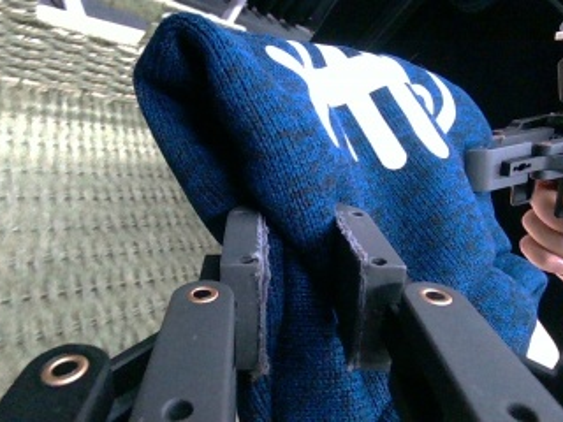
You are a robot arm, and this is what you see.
### How far is the spot at (162, 289) from the blue knitted sweater at (347, 166)?
[a] 32.3 cm
[b] 21.7 cm
[c] 14.5 cm
b

### The spot at (95, 174) nearer to the lens than the blue knitted sweater at (347, 166)?
[a] Yes
[b] No
b

### How much greater is the camera distance to the spot at (533, 90) than to the spot at (162, 289)?
[a] 232.4 cm
[b] 107.6 cm
[c] 158.1 cm
[d] 73.2 cm
b

### Could you tell me how far apart the spot at (204, 85) and the spot at (533, 90) really are?
[a] 160.3 cm
[b] 98.5 cm
a

### quick q: the spot at (53, 247) farther from cam than the spot at (424, 213)?
[a] Yes
[b] No
a

### Which sits closer to the camera, the spot at (108, 338) or the spot at (204, 85), in this frame?
[a] the spot at (108, 338)
[b] the spot at (204, 85)
b

### How far is the spot at (424, 213) away from the spot at (95, 174)?
[a] 26.5 cm
[b] 7.8 cm
[c] 4.2 cm
[d] 14.4 cm
a

